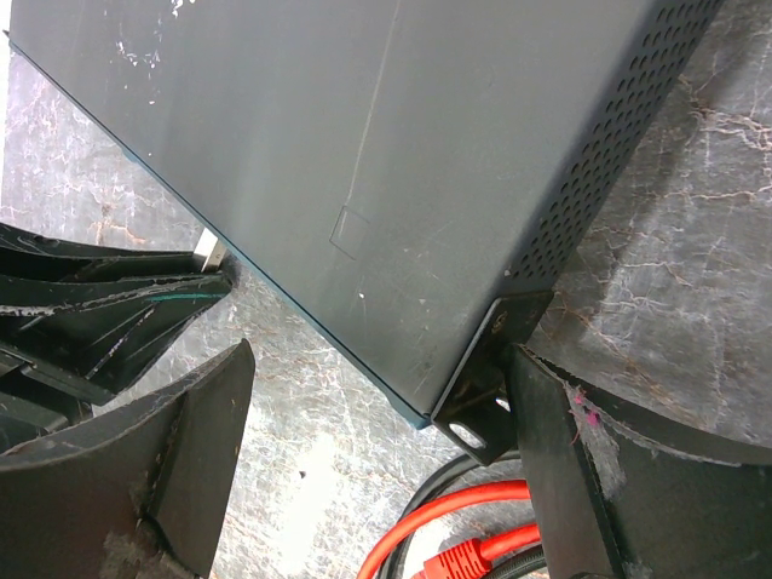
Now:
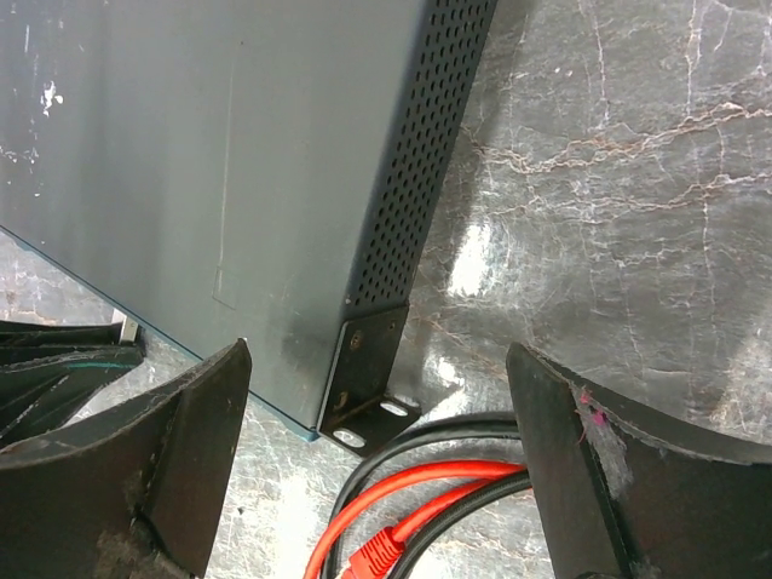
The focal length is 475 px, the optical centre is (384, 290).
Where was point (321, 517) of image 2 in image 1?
[392, 505]
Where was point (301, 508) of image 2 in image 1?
[371, 489]
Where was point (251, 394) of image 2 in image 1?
[355, 359]
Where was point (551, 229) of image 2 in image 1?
out of view
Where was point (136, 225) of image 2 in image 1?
[253, 147]
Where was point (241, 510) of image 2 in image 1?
[303, 474]
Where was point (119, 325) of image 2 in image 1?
[208, 255]
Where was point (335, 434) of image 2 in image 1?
[451, 427]
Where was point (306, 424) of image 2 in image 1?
[419, 409]
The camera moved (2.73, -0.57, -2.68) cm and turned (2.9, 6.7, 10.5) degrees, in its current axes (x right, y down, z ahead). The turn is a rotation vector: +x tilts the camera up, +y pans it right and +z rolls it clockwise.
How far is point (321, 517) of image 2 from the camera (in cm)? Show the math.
In image 1: (392, 505)
Lens distortion: small
Corrected for the turn = (392, 505) rotated by (-2.9, -6.7, -10.5) degrees = (378, 534)
Disparity in x = 378 - 321 = 57 px
Pixels from centre = 378 - 384 = -6 px
Depth = (focal length * move right - pixels from centre * move ahead) / disparity = (475 * 2.73 - (-6) * (-2.68)) / 57 = (1296.75 - 16.08) / 57 = 1280.67 / 57 = 22.5 cm
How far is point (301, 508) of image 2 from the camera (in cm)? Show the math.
In image 1: (371, 489)
Lens distortion: small
Corrected for the turn = (371, 489) rotated by (-2.9, -6.7, -10.5) degrees = (354, 523)
Disparity in x = 354 - 301 = 53 px
Pixels from centre = 354 - 384 = -30 px
Depth = (focal length * move right - pixels from centre * move ahead) / disparity = (475 * 2.73 - (-30) * (-2.68)) / 53 = (1296.75 - 80.4) / 53 = 1216.35 / 53 = 22.9 cm
